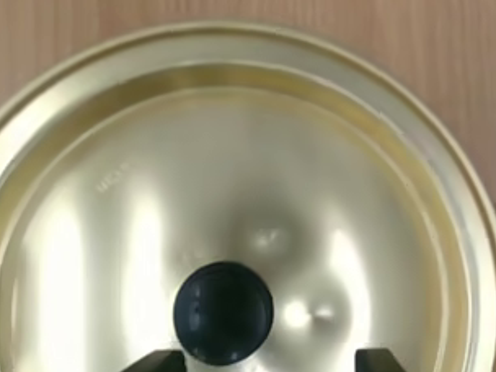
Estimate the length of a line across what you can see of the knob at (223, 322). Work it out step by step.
Real size ≈ 2.8 cm
Endpoints: (223, 261), (223, 366)
Size in the image = 366 - 261 = 105 px
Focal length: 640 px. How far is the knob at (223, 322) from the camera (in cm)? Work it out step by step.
Depth = focal length · real size / size in the image = 640 · 2.8 / 105 = 17.1 cm
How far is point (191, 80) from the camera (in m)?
0.192
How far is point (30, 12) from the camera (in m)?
0.256
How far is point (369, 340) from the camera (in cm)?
19.3
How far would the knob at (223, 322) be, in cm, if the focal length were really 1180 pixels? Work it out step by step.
Depth = focal length · real size / size in the image = 1180 · 2.8 / 105 = 31.5 cm
